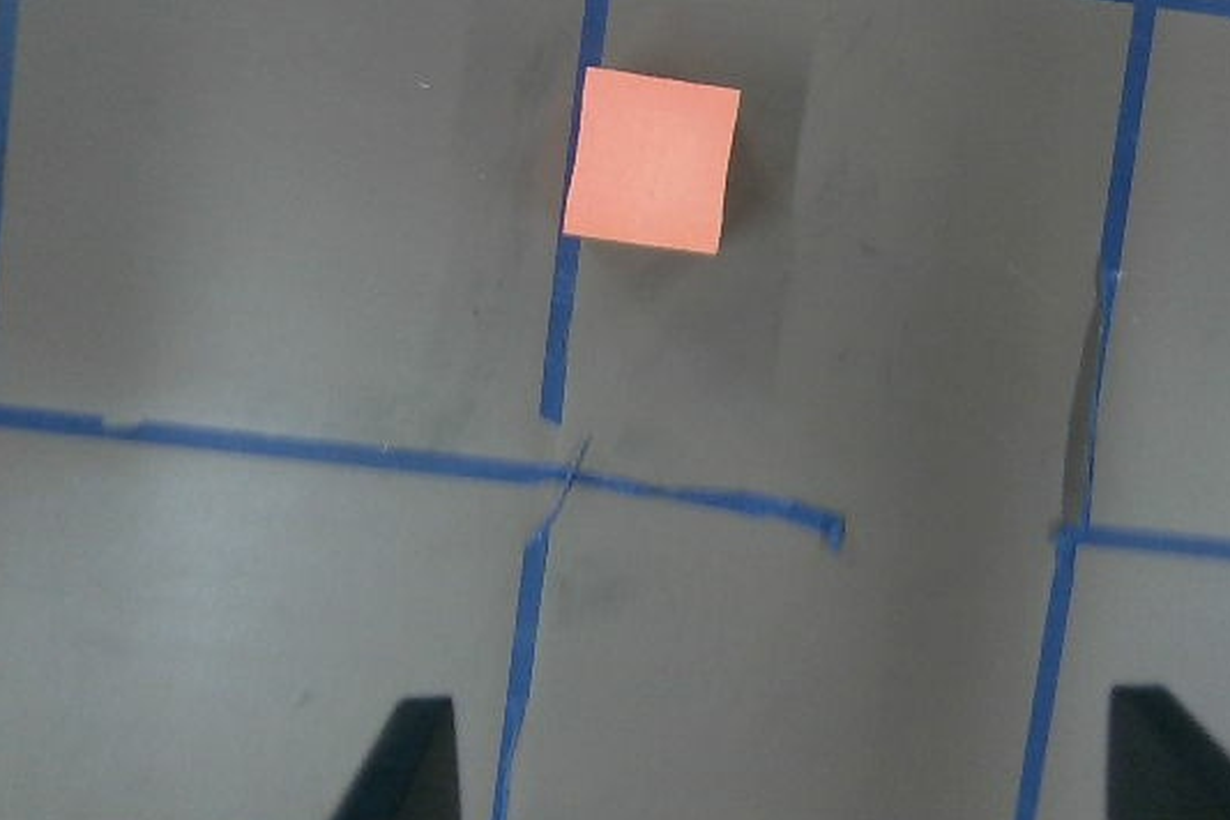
The orange block: how wide?
Answer:
Roughly 57 mm.
